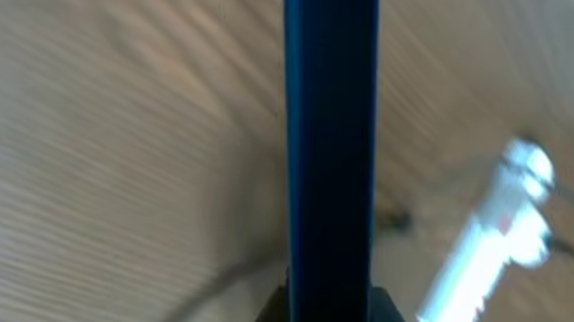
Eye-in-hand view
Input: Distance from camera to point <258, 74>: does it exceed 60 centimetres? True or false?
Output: False
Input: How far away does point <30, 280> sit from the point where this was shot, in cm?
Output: 30.1
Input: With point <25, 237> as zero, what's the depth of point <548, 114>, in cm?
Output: 29.6
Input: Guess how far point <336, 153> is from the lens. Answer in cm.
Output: 6.3
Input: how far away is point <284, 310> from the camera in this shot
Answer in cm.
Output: 8.4
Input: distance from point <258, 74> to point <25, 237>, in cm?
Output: 14.9
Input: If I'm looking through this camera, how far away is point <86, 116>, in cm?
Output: 28.6
